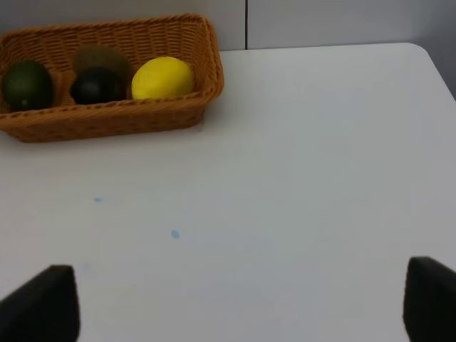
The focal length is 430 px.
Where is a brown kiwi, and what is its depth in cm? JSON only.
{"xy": [90, 55], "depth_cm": 58.2}
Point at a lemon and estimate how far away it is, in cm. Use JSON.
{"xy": [165, 76], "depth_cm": 51.7}
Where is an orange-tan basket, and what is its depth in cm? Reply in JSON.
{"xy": [186, 37], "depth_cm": 62.4}
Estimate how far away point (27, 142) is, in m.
0.535
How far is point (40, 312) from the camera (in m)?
0.098
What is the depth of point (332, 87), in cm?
60.6
